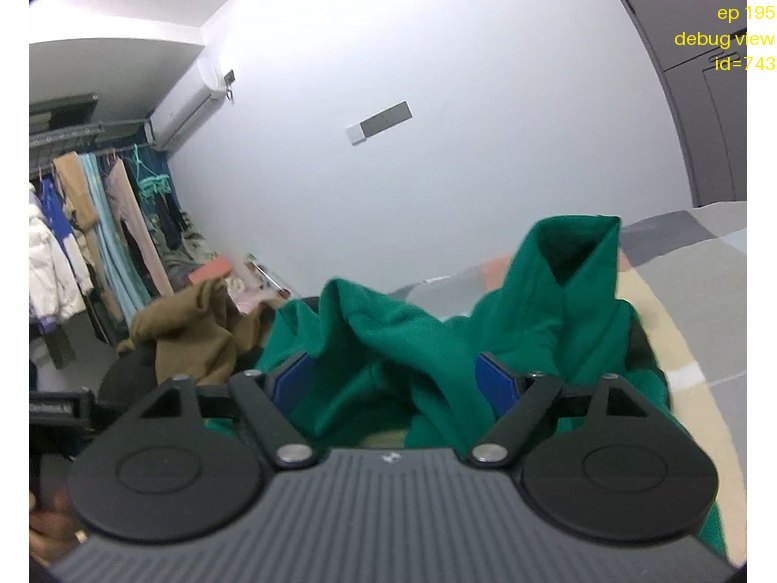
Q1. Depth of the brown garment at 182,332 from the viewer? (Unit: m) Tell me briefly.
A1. Around 0.60 metres.

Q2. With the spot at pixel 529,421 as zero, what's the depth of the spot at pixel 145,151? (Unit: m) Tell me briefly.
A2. The spot at pixel 145,151 is farther by 1.54 metres.

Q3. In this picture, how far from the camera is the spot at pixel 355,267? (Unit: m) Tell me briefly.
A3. Its depth is about 1.77 metres.

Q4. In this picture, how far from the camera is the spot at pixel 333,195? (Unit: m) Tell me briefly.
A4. About 1.65 metres from the camera.

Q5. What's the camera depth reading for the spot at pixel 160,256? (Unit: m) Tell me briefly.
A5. Its depth is about 1.49 metres.

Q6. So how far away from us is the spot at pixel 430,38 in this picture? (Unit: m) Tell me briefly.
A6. It's 1.21 metres away.

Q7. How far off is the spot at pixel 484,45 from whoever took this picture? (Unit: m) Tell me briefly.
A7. Looks like 1.16 metres.

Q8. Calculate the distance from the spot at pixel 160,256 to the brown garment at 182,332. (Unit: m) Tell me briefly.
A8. Around 1.25 metres.

